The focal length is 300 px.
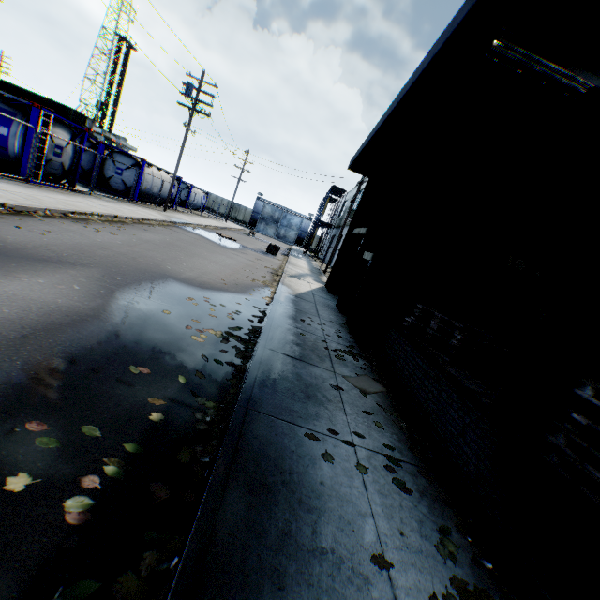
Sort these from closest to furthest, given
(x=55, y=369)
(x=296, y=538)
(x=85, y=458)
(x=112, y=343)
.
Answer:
(x=296, y=538)
(x=85, y=458)
(x=55, y=369)
(x=112, y=343)

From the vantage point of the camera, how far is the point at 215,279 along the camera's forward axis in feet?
31.2

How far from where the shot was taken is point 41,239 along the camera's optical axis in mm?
6953

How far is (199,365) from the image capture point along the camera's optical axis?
436 centimetres

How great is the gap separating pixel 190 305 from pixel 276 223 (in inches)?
2166

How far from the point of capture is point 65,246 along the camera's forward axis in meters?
7.14

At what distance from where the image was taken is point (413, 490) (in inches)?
126

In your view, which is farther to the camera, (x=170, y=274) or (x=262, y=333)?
(x=170, y=274)

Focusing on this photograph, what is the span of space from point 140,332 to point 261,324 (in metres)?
2.90

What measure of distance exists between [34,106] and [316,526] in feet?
55.3

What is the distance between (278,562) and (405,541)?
1206mm

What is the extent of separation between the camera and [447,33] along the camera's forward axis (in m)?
4.62

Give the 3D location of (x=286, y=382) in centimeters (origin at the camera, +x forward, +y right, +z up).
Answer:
(441, -20, -122)

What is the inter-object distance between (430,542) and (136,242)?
11057 mm

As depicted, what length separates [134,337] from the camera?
443 centimetres

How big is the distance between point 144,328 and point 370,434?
3745 millimetres

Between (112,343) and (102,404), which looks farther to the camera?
(112,343)

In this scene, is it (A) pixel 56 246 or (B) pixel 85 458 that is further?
(A) pixel 56 246

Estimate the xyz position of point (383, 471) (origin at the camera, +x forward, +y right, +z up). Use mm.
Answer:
(3330, 931, -1899)

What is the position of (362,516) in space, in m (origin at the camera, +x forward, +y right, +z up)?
(2.63, 0.55, -1.90)

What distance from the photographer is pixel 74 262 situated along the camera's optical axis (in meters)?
6.38

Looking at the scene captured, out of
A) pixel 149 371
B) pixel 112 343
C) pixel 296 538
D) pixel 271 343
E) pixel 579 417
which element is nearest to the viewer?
pixel 296 538

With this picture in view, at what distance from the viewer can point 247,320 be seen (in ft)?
23.1
